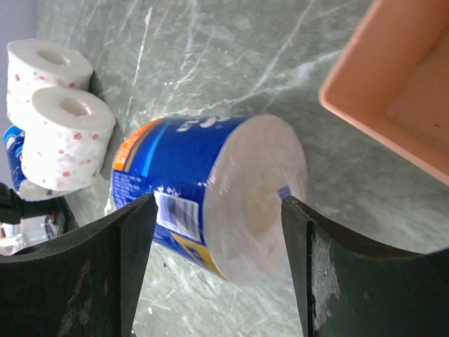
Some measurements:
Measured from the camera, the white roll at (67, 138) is 35.4 centimeters away.
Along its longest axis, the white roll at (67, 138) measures 15.1 centimeters.
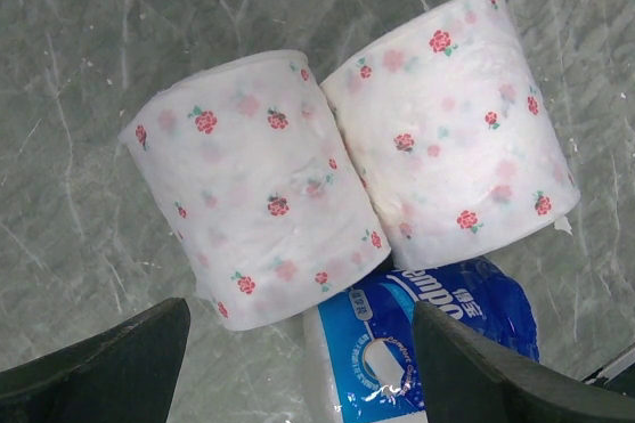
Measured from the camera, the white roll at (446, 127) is 20.7 centimeters away.
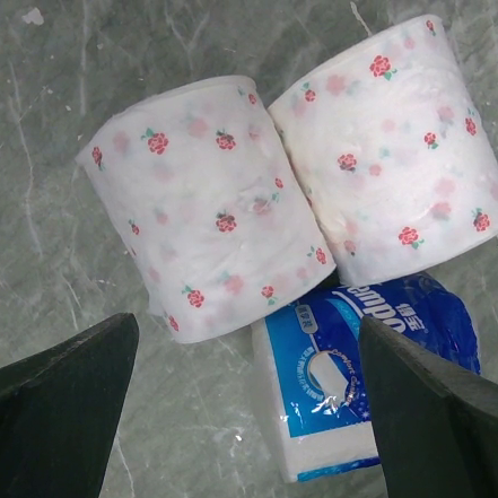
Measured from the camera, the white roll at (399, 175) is 21.6 centimeters away.
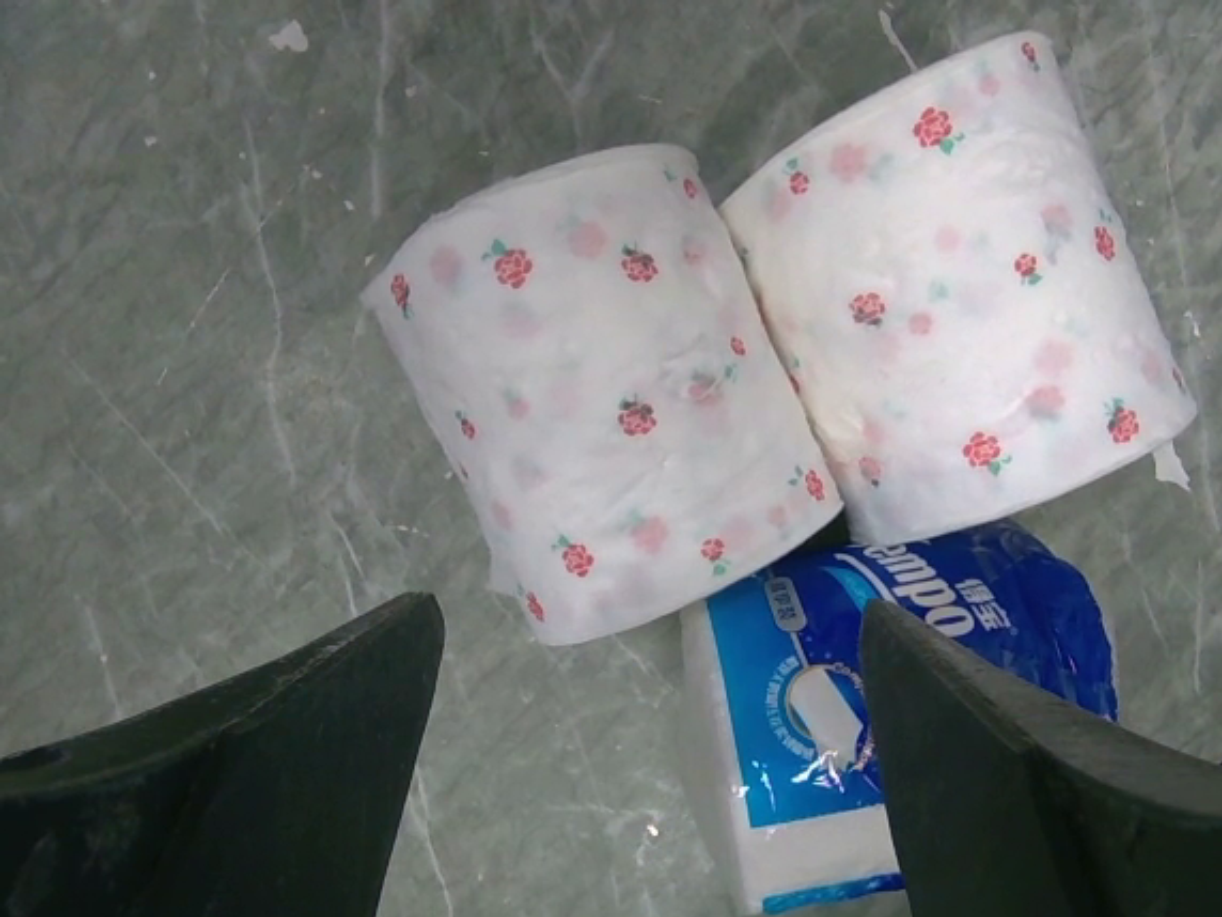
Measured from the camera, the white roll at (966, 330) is 21.6 centimeters away.
